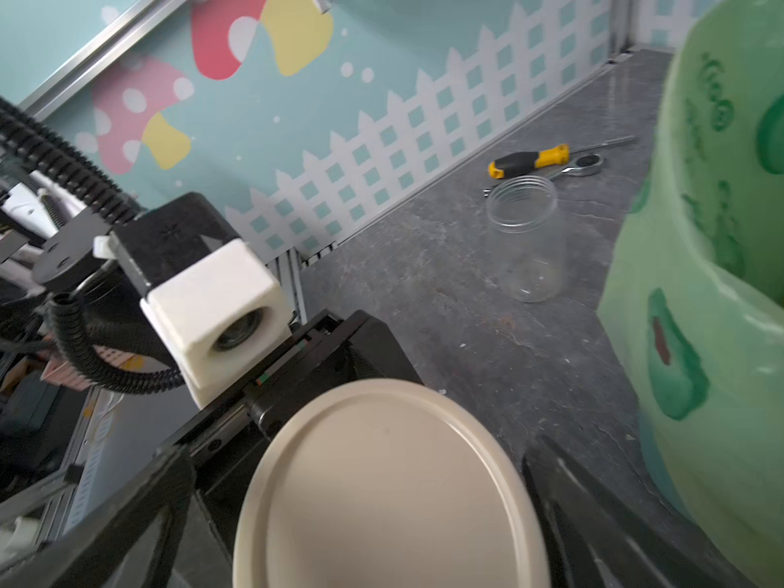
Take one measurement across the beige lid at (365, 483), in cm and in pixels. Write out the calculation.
True size ~ 7.5 cm
Edge pixels: (251, 483), (522, 483)
Size in pixels = 522 - 251 = 271 px
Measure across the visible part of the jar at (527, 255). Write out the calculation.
True size ~ 13.4 cm
Edge pixels: (519, 177), (532, 301)
Size in pixels = sqrt((532 - 519)**2 + (301 - 177)**2) = 125 px
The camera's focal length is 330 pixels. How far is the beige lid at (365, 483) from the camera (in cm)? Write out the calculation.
Distance from the camera = focal length * true size / size in pixels = 330 * 7.5 / 271 = 9.1 cm
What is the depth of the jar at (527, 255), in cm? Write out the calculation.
Distance from the camera = focal length * true size / size in pixels = 330 * 13.4 / 125 = 35.4 cm
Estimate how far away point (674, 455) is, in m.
0.161
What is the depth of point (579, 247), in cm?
40.9
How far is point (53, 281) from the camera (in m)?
0.139
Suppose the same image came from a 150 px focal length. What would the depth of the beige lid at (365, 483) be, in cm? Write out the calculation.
Distance from the camera = focal length * true size / size in pixels = 150 * 7.5 / 271 = 4.2 cm
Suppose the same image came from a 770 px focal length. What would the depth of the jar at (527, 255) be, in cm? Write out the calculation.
Distance from the camera = focal length * true size / size in pixels = 770 * 13.4 / 125 = 82.5 cm
